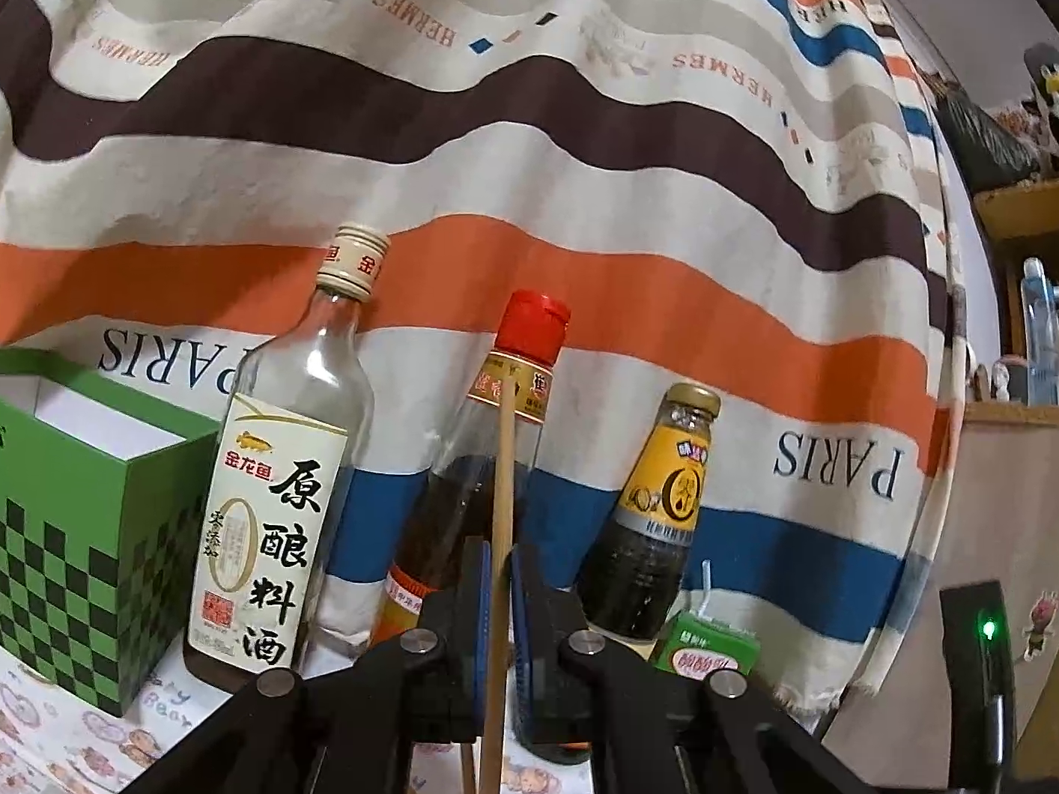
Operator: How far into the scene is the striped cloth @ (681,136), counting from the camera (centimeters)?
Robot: 24.1
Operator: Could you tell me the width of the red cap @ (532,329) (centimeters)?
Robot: 3.3
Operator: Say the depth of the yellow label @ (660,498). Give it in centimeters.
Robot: 23.8
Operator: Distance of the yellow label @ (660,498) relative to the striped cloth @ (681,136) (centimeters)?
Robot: 23.4
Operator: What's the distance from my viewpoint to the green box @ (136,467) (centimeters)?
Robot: 13.2
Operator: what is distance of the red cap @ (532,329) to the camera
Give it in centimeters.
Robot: 23.0
